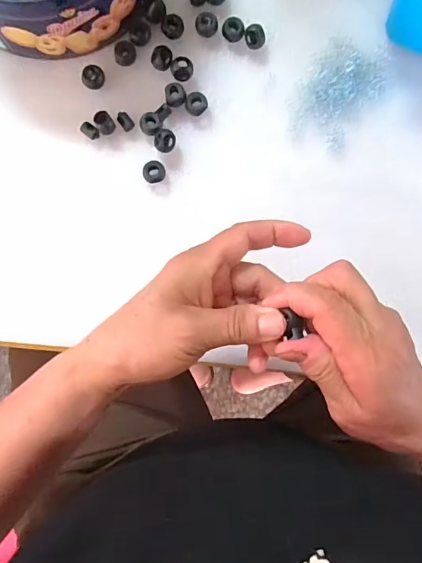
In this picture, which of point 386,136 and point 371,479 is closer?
point 386,136

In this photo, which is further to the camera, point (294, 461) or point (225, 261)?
point (294, 461)

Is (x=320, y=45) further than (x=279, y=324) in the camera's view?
Yes

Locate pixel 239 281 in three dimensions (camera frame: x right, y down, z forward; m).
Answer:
(0.017, 0.000, 0.263)

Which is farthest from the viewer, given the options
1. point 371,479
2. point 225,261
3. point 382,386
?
point 371,479

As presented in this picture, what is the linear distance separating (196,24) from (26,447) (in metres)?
0.333

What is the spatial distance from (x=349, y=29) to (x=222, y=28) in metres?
0.106

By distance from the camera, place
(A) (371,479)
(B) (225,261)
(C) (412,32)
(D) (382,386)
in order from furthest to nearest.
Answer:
(A) (371,479), (C) (412,32), (B) (225,261), (D) (382,386)

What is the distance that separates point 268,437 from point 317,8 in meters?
0.417

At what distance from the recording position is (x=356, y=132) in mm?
355

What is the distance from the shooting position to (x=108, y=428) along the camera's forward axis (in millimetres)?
408

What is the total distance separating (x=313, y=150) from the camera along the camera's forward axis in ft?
1.166

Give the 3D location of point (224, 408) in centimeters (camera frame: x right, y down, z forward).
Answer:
(2.6, 25.2, 85.3)

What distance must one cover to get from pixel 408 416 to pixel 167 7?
345mm

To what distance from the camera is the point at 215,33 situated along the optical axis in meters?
0.348

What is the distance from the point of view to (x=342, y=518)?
1.442 feet

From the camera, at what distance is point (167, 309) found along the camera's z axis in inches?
9.38

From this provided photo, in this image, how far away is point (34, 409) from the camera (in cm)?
25.1

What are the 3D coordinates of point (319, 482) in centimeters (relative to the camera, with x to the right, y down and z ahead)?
(11.6, 21.4, 45.7)

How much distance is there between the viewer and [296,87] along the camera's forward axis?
13.81 inches

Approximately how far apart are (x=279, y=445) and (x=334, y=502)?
0.078 meters

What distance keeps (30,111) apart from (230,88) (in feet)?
0.523

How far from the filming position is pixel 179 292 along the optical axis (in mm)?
240
